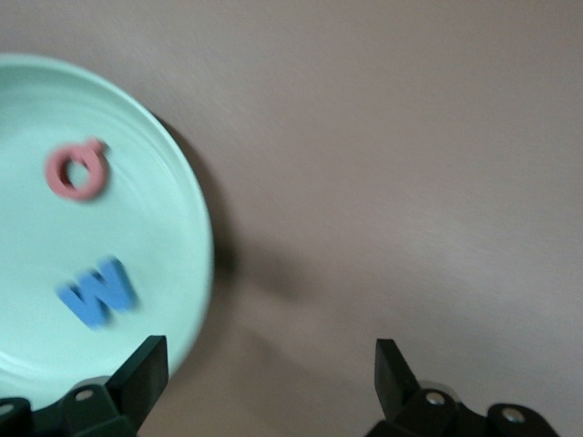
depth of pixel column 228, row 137 0.206m.
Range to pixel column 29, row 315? 0.210m.
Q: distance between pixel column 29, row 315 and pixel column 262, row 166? 0.166m.
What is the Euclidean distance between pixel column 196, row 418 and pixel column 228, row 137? 0.177m.
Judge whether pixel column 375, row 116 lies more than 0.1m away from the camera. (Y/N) Y.
